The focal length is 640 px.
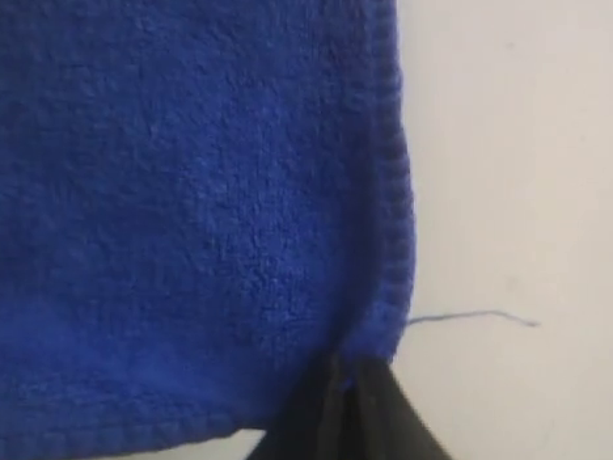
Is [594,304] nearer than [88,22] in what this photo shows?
No

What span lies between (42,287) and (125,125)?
1.54 inches

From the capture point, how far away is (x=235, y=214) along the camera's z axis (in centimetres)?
14.9

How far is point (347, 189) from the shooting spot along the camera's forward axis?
155 millimetres

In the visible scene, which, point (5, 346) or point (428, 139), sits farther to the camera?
point (428, 139)

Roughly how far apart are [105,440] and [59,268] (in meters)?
0.038

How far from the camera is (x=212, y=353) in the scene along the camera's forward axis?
0.147 metres

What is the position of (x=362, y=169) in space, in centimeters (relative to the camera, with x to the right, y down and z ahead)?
(1.3, -1.4, 15.4)

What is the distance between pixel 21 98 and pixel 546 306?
155 mm

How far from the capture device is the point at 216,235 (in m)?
0.148

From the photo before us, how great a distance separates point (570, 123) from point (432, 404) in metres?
0.093

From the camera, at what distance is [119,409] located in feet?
0.459

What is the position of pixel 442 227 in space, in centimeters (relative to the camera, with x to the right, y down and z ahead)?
(3.8, -0.1, 18.1)

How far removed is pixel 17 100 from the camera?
0.462 feet

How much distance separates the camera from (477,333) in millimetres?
192

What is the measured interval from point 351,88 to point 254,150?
0.091ft

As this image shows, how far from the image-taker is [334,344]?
0.488 ft

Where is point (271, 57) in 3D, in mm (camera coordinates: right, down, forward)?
(-8, -40, 152)

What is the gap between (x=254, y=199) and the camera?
150 mm

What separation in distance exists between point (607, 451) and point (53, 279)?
187 mm

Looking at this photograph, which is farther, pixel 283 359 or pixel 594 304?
pixel 594 304
